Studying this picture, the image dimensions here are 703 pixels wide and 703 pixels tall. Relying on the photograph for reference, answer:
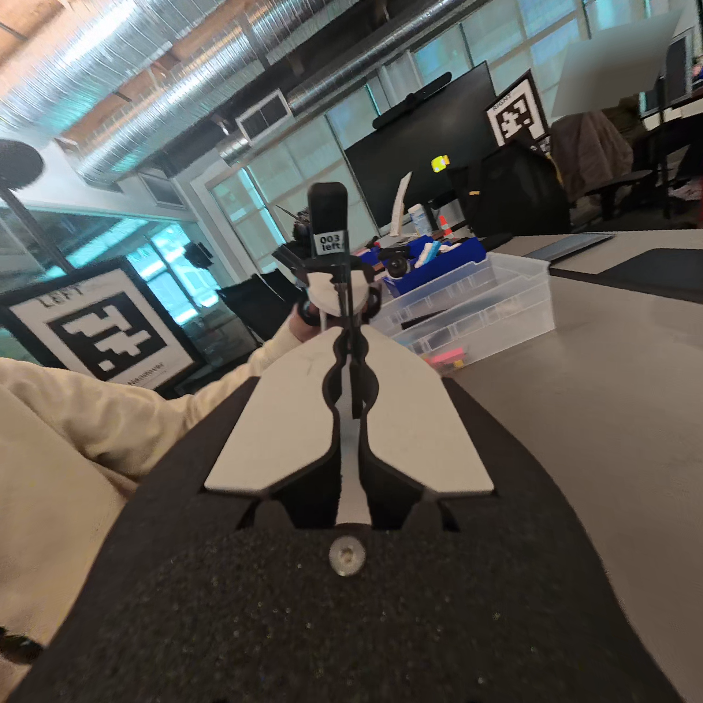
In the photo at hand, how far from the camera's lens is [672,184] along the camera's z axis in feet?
7.194

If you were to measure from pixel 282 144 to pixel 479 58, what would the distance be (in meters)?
3.129

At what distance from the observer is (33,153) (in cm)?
129.9

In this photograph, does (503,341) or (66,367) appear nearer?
(503,341)

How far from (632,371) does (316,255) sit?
1.228 ft

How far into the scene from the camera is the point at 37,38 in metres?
1.987

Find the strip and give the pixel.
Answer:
[353, 365]

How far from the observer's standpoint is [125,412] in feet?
1.454

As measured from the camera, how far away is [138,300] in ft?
2.240

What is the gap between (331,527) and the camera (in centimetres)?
31.7

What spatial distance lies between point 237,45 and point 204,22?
0.763 metres

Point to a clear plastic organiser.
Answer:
(475, 300)

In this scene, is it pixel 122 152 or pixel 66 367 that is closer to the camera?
pixel 66 367

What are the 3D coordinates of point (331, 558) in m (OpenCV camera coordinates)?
(-0.003, 0.035, 0.049)

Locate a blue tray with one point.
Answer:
(437, 266)

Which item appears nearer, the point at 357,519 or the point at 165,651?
the point at 165,651

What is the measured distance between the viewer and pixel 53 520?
1.118 feet

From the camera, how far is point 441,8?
3.508 meters

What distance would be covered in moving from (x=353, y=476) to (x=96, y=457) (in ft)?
1.204

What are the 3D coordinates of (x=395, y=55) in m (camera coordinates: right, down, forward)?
(0.611, -4.058, 4.048)
